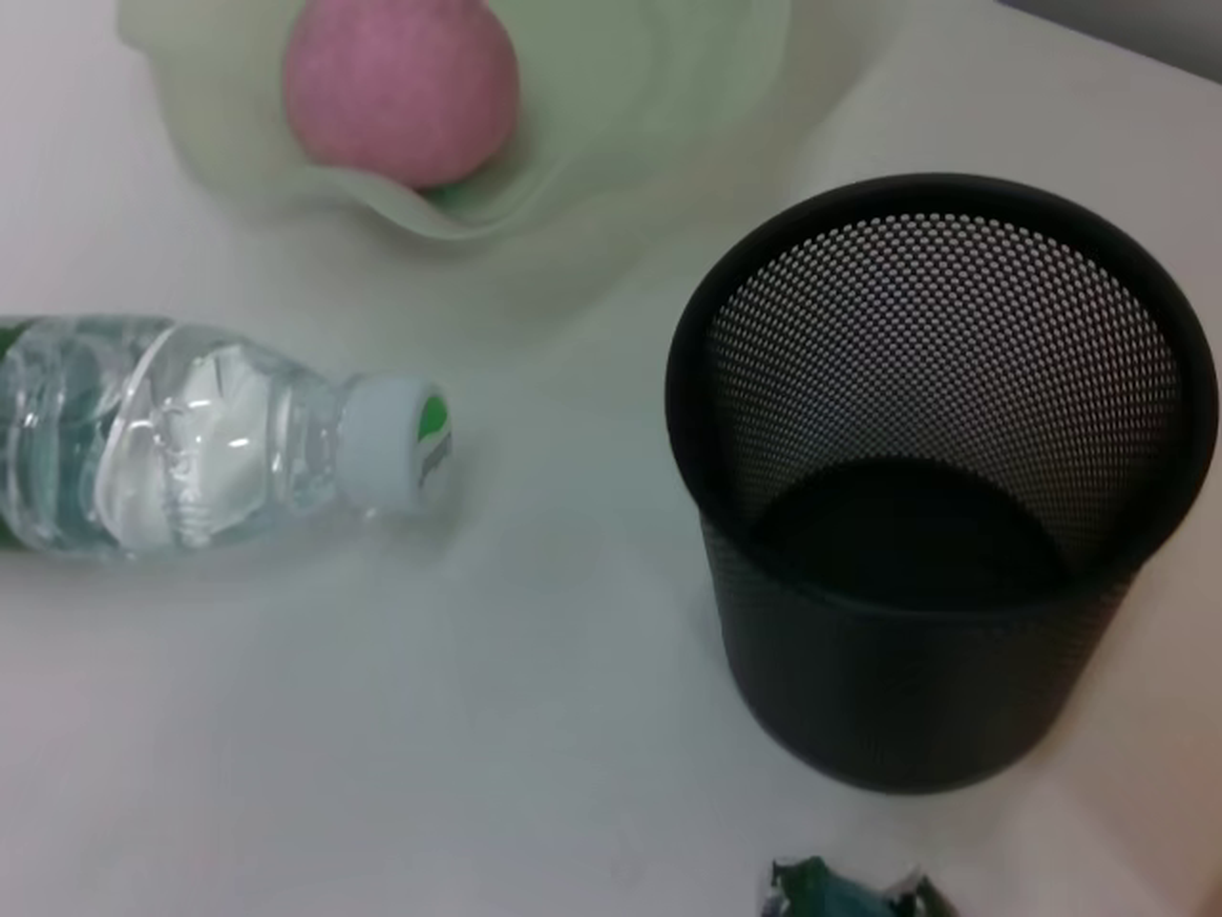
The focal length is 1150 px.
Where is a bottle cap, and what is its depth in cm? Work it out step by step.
Position in the image: (392, 440)
Endpoints: (394, 377), (394, 512)
Apparent size = 512 − 377 = 135 px
Physical size ≈ 3.2 cm
Distance = focal length × physical size / apparent size = 1150 × 3.2 / 135 = 27.3 cm
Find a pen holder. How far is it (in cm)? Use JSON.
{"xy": [936, 480], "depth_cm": 27.6}
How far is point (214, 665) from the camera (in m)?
0.286
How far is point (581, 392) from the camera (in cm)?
31.1
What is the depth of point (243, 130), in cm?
33.1
